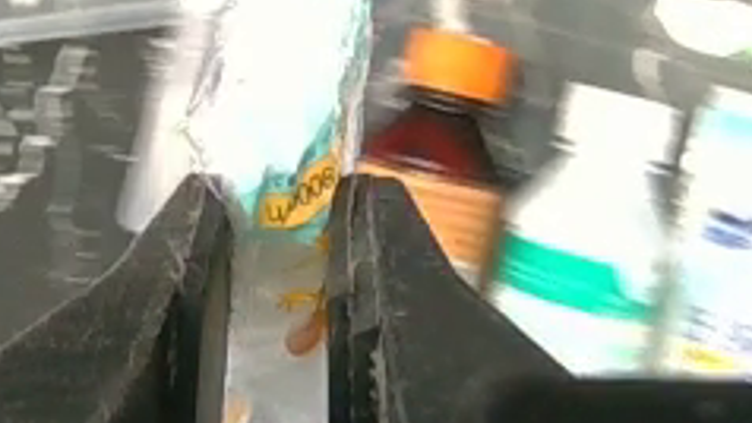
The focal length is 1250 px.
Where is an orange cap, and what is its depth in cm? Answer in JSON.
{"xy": [462, 64], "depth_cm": 35.1}
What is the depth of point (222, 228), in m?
0.126
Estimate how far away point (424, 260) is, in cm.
11.2
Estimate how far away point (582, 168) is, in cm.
33.6
